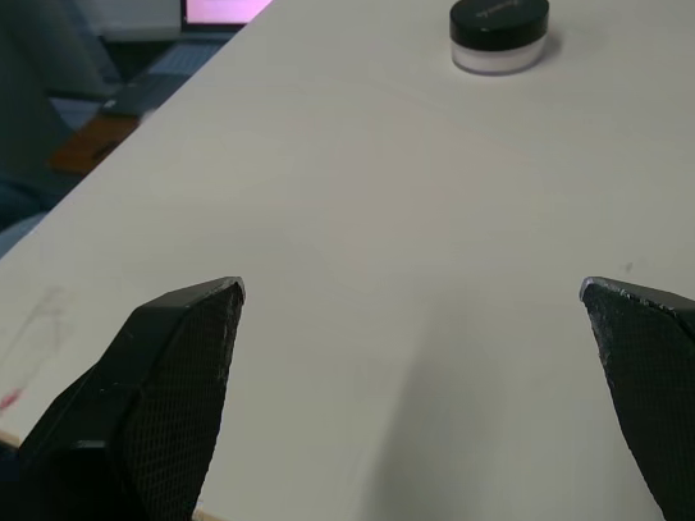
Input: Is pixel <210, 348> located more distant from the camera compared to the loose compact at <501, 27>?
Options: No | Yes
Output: No
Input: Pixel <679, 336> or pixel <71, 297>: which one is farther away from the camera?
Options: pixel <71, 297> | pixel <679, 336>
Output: pixel <71, 297>
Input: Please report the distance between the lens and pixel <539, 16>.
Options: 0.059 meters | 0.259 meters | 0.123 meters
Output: 0.259 meters
